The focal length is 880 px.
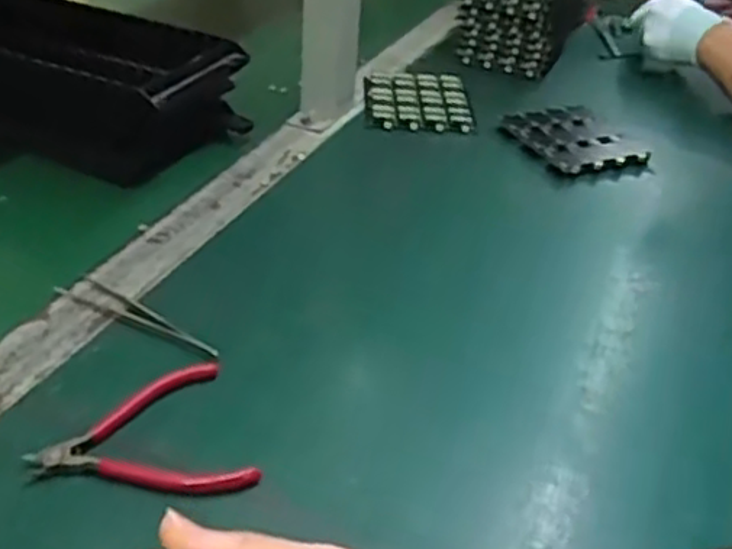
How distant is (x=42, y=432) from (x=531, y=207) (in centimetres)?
43.4

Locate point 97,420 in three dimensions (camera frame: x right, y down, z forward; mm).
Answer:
(-148, 80, 495)

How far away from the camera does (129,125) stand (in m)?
0.709

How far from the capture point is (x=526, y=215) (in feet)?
2.426

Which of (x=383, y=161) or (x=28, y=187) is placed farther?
(x=383, y=161)

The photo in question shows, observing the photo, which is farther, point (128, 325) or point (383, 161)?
point (383, 161)

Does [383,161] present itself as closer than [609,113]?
Yes

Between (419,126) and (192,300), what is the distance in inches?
13.69

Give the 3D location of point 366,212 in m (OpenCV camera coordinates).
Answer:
(0.000, -0.052, 0.727)

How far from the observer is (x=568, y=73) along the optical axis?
0.953 metres

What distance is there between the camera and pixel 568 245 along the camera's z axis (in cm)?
70.7

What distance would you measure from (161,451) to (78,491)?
46mm

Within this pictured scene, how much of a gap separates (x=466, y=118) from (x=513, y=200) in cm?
14.5

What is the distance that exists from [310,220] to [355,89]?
266mm

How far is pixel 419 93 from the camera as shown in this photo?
2.945ft

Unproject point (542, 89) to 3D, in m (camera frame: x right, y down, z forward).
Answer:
(0.192, -0.201, 0.933)

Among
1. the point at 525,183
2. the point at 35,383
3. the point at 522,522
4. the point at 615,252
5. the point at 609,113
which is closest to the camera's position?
the point at 522,522

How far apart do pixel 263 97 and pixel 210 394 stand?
50.3 centimetres

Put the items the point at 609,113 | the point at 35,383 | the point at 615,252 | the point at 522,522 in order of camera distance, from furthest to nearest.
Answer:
the point at 609,113 > the point at 615,252 > the point at 35,383 > the point at 522,522

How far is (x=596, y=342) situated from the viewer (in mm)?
605

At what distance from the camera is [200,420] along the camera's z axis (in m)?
0.509

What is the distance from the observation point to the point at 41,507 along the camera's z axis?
452 millimetres

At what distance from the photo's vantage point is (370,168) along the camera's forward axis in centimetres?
78.8
